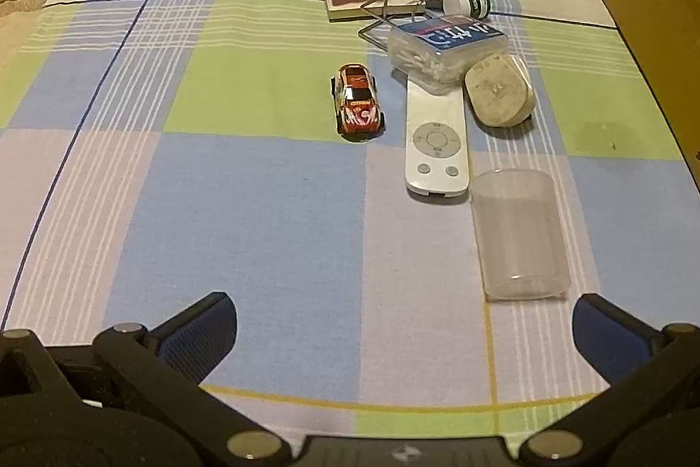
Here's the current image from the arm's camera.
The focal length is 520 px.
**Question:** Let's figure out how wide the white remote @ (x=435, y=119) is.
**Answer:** 4.0cm

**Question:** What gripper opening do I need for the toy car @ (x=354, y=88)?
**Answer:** 2.9cm

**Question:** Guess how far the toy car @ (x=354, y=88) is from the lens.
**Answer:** 35.1cm

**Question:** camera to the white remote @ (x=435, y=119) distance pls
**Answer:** 35.1cm

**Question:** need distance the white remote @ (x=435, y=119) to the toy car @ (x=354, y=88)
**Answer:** 5.9cm

